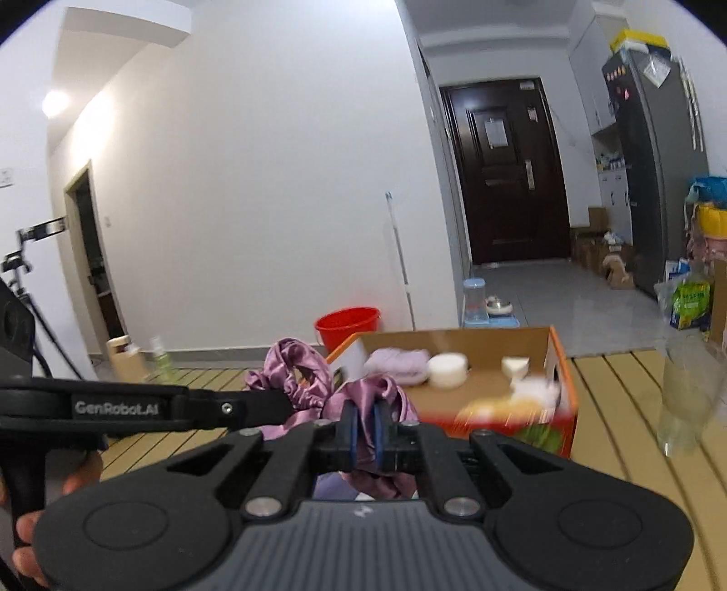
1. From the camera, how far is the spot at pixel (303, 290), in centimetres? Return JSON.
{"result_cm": 183.8}
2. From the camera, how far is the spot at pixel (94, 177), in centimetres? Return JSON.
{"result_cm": 212.2}
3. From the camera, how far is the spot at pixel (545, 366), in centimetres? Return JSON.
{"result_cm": 44.8}
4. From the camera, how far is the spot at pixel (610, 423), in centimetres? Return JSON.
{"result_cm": 31.4}
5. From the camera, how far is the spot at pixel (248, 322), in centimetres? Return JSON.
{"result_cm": 205.4}
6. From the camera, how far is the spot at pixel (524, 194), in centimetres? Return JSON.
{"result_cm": 317.6}
